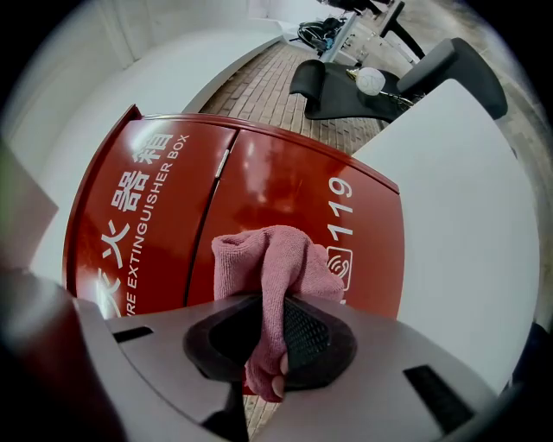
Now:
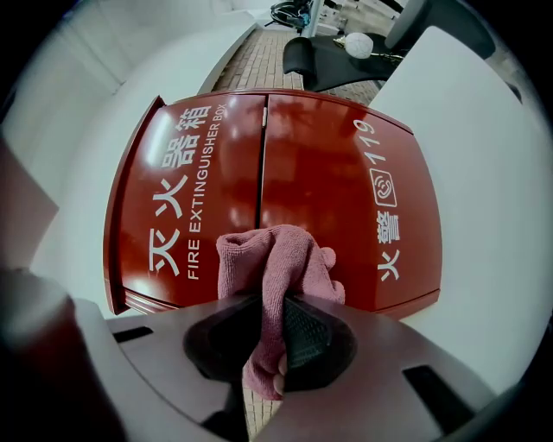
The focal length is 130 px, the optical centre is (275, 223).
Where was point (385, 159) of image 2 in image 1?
[352, 232]
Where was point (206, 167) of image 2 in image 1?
[146, 221]
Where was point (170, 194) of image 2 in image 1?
[115, 239]
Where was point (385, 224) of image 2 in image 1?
hidden
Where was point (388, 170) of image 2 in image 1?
[350, 247]
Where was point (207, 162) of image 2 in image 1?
[148, 215]
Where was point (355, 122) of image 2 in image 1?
[331, 180]
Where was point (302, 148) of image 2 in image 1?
[251, 214]
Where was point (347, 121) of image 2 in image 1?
[321, 178]
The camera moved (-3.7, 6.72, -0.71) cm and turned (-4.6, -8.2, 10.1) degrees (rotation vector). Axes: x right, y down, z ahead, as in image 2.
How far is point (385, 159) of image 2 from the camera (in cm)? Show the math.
Same point in image 1: (352, 232)
Lens distortion: too large to triangulate
Depth by eye ≈ 13.3 cm
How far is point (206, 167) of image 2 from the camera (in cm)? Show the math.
Same point in image 1: (146, 221)
Lens distortion: too large to triangulate
Depth by eye ≈ 12.0 cm
